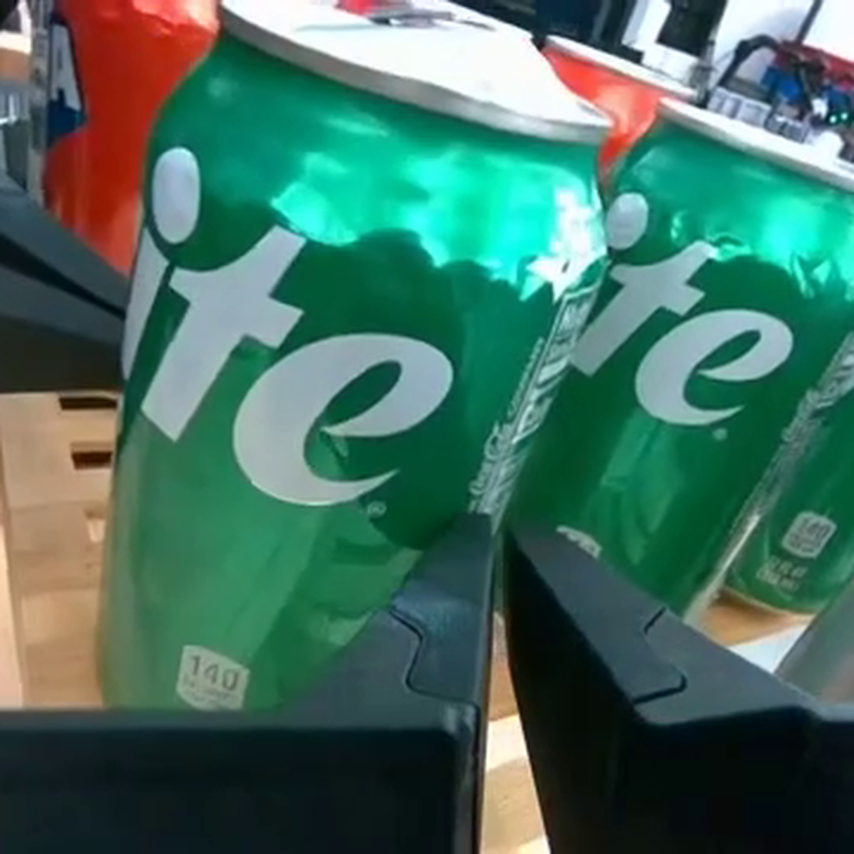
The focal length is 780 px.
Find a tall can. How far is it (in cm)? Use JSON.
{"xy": [371, 262], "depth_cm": 8.3}
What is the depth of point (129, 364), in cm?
10.7
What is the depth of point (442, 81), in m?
0.081
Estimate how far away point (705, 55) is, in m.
3.667
